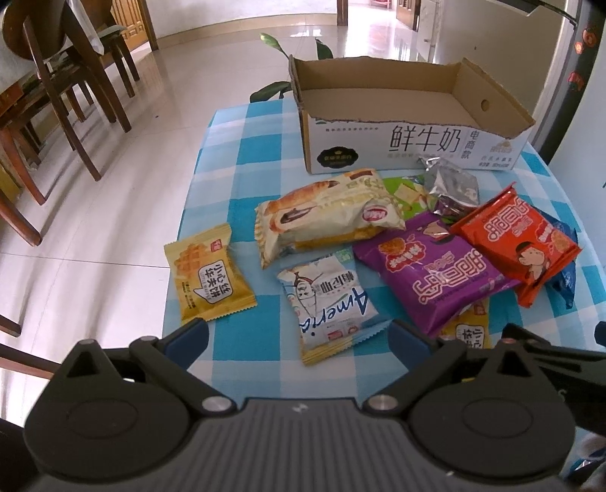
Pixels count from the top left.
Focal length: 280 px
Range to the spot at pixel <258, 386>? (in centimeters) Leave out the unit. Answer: 19.0
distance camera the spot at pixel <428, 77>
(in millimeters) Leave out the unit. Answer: 352
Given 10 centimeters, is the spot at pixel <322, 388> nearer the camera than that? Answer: no
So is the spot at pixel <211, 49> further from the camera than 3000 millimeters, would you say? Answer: no
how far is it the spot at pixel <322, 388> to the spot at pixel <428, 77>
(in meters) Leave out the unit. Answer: 0.456
